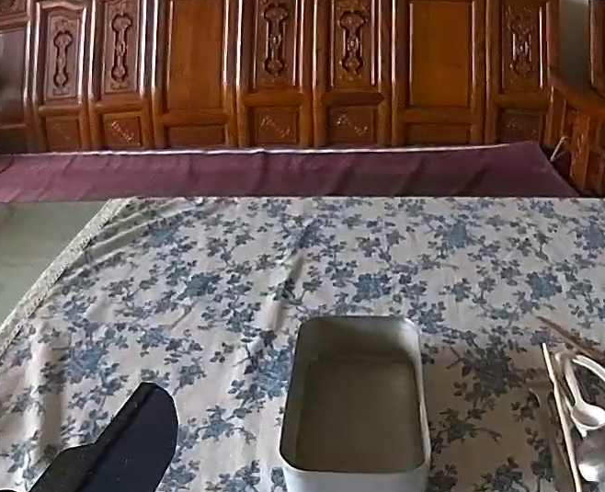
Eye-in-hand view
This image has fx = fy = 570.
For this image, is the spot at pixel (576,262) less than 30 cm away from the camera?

no

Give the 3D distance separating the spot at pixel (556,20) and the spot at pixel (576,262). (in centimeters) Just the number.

99.5

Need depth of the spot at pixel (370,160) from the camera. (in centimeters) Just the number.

144.4

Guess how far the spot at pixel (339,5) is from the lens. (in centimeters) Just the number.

148.8

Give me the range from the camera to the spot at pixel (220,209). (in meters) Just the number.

0.964

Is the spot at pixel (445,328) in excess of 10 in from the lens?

yes

